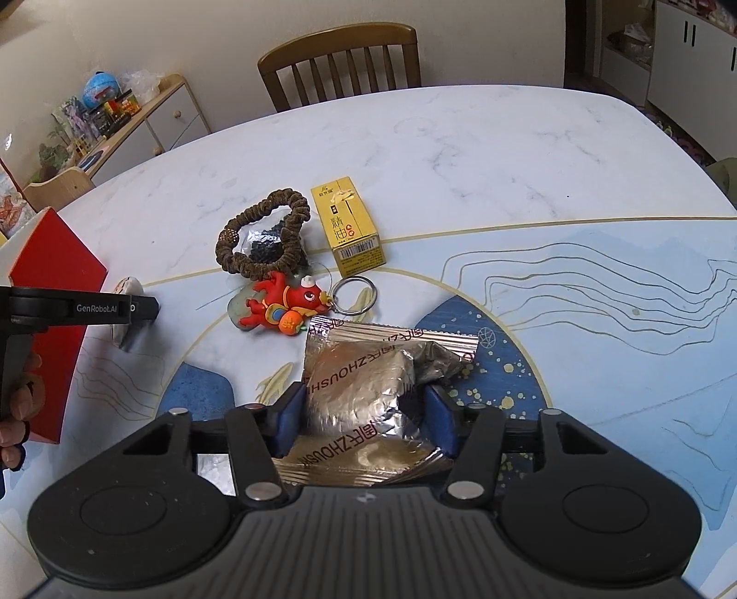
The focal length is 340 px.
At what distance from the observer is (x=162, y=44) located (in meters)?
0.718

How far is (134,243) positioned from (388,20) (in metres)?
0.946

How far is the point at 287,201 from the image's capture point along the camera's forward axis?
221 millimetres

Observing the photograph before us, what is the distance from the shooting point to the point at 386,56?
0.772 m

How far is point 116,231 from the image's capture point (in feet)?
1.178

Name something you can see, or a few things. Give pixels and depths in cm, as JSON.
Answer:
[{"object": "crinkled silver foil packet", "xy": [369, 396], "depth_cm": 12.2}, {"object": "yellow box", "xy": [353, 228], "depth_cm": 21.0}, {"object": "red dragon keychain", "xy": [281, 307], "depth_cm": 20.2}, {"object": "brown scrunchie", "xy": [263, 242], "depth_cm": 22.5}]

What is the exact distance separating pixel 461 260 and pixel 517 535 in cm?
19.3

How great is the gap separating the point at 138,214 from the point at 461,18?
1.017m

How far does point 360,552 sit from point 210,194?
1.234ft

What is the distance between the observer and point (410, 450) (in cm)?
11.1

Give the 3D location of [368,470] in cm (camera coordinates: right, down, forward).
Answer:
(0.1, 5.7, 11.2)

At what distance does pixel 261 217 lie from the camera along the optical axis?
23.4 centimetres

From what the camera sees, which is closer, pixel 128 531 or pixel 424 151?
pixel 128 531

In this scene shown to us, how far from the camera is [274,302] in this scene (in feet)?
0.661

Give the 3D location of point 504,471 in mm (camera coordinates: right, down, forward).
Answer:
(60, 71, 129)

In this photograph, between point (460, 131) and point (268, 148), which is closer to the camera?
point (460, 131)

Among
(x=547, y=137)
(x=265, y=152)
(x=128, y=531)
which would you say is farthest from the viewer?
(x=265, y=152)

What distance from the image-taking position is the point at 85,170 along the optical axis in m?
0.527
